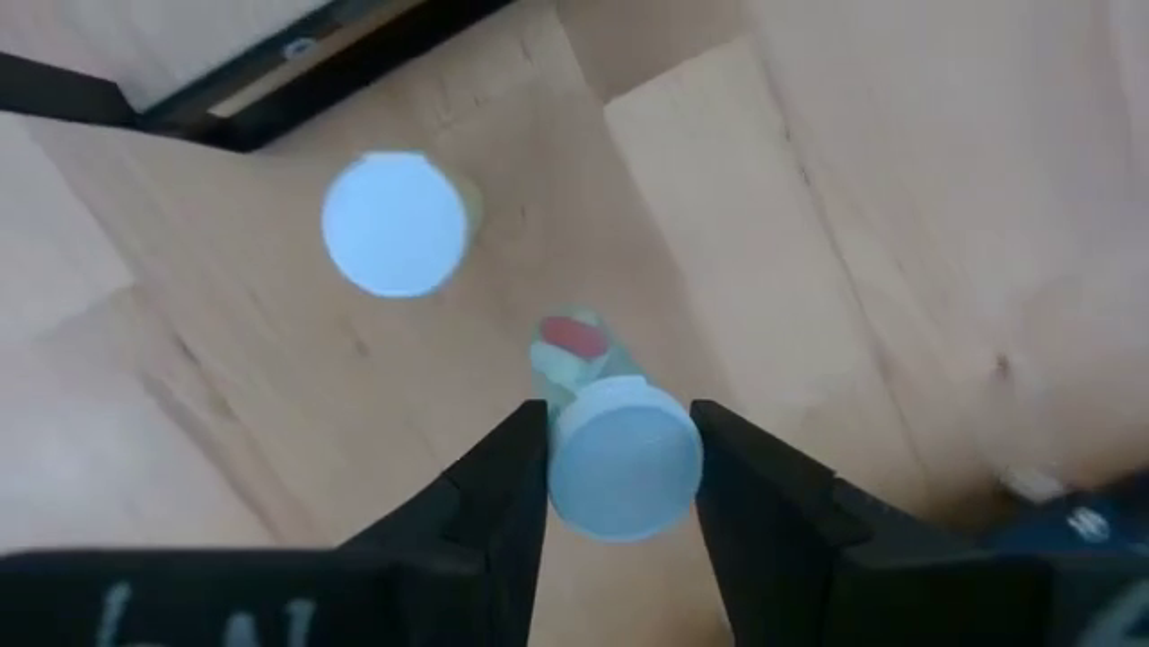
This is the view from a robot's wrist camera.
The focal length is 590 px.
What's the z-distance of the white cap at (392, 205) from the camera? 4.1 in.
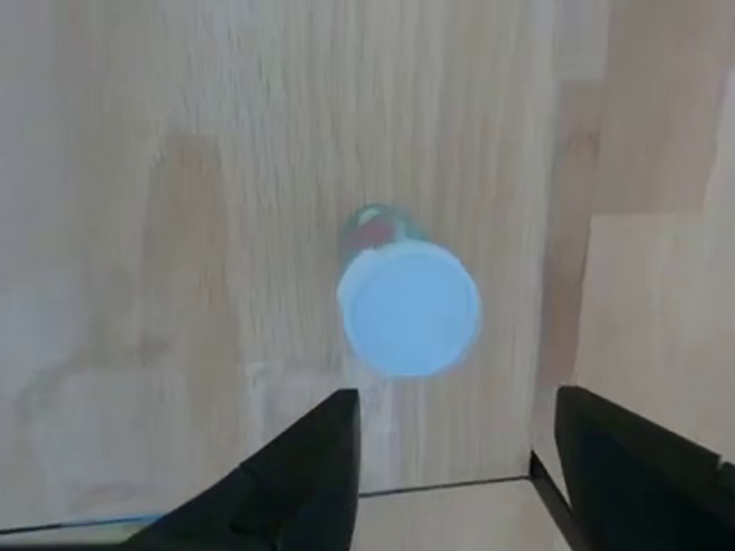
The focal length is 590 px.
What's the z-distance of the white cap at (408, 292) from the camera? 4.3 in.
